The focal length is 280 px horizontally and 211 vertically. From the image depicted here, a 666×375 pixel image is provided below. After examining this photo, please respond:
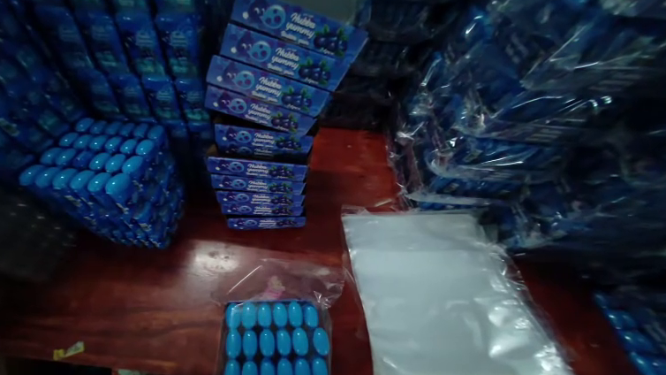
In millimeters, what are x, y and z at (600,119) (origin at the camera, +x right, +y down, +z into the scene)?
(272, -87, 414)

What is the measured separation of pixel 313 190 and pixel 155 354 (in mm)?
464

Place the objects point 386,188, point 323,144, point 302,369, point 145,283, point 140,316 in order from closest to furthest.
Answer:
point 302,369 → point 140,316 → point 145,283 → point 386,188 → point 323,144

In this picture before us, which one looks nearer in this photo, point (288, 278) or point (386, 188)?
point (288, 278)

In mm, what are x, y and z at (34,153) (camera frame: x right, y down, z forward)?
(-339, -59, 257)

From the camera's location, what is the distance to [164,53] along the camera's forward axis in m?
0.29

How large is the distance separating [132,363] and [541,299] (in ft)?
2.10

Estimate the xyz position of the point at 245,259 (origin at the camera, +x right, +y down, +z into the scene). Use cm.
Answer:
(-14.0, 15.7, 42.9)

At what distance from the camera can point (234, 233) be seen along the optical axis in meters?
0.46

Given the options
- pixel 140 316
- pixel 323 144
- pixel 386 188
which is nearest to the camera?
pixel 140 316

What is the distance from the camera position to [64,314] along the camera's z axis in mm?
284

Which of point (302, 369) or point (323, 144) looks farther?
point (323, 144)

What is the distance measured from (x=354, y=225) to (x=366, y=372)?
28.6cm

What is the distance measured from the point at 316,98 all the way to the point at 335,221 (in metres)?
0.30

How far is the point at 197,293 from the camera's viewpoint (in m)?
0.36

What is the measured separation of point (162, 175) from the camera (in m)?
0.36

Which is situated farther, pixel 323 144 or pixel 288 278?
pixel 323 144

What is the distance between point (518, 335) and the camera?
0.42 meters

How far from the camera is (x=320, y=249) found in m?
0.48

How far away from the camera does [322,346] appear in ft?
0.98

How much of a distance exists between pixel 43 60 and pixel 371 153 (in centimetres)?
61.0

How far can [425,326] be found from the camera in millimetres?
399

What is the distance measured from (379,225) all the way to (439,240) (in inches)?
4.08
